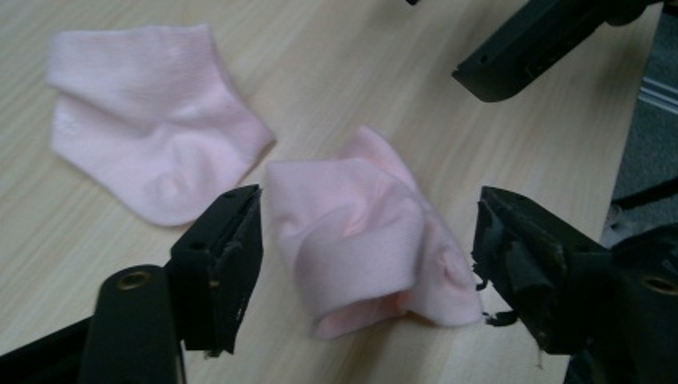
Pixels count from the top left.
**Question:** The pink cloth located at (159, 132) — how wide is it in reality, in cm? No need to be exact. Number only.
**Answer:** 10

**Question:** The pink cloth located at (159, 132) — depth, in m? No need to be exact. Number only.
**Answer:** 0.17

